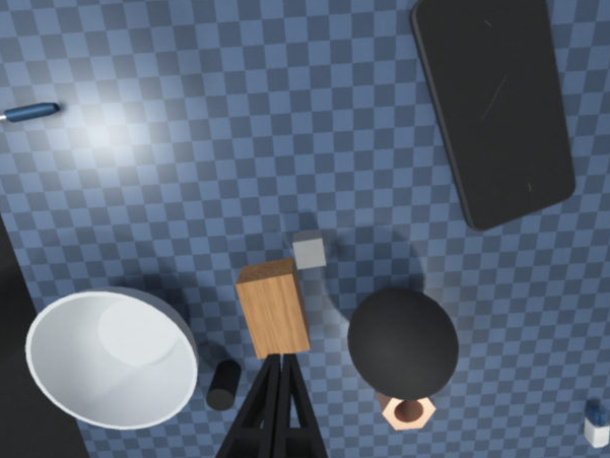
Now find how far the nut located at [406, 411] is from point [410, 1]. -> 31.2 centimeters
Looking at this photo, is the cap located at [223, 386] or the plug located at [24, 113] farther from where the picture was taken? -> the cap
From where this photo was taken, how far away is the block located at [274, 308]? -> 22.2 centimeters
